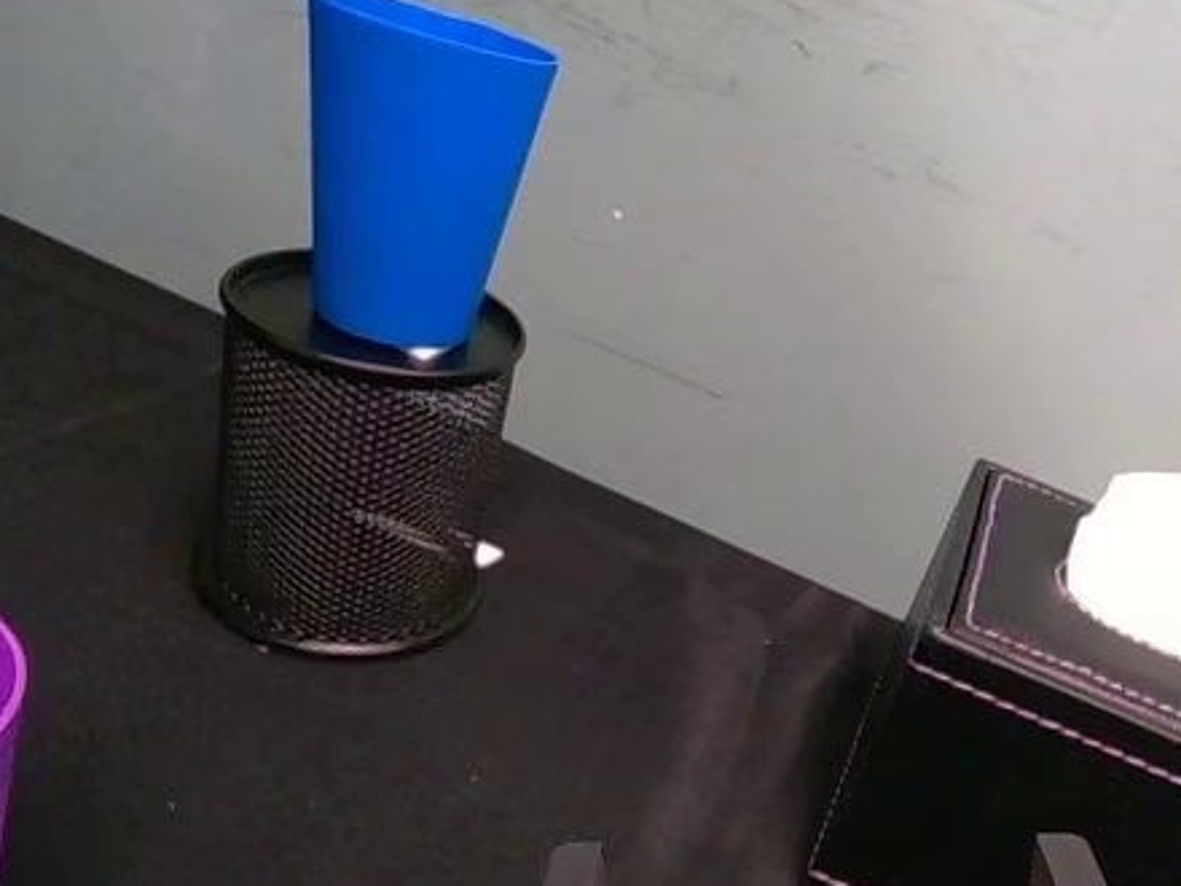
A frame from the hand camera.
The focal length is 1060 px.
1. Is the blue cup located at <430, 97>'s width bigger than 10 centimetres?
No.
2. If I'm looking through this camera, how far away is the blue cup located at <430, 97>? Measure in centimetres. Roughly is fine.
25 centimetres.
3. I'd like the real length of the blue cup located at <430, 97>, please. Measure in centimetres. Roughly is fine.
9 centimetres.
